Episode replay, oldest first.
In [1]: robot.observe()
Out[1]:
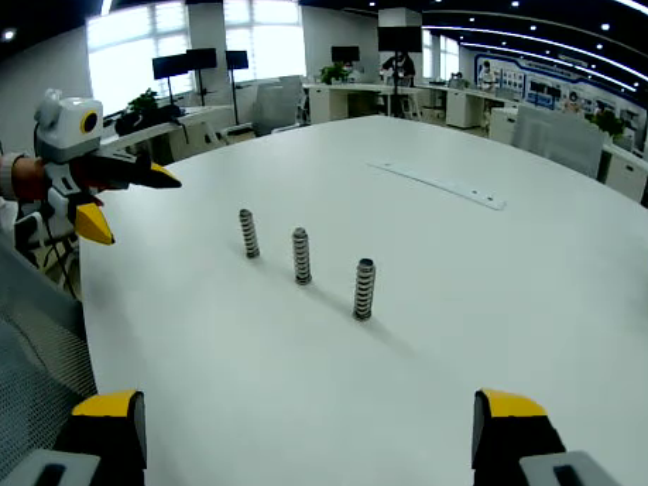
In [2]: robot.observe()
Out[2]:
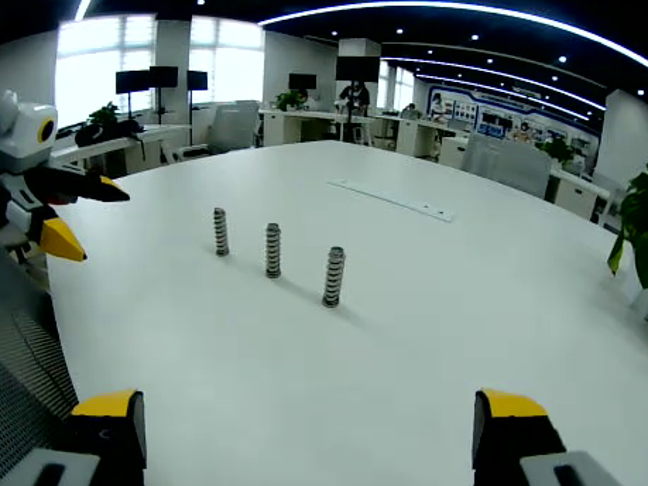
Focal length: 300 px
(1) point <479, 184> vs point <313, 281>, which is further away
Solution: point <479, 184>
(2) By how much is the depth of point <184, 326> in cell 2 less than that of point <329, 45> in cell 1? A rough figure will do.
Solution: 4.9 m
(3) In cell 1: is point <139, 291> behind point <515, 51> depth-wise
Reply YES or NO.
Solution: NO
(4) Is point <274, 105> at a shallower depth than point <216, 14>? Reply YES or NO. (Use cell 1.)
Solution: YES
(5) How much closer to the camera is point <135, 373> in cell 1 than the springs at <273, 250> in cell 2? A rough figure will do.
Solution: 0.1 m
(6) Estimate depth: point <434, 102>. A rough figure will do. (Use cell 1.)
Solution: 5.2 m
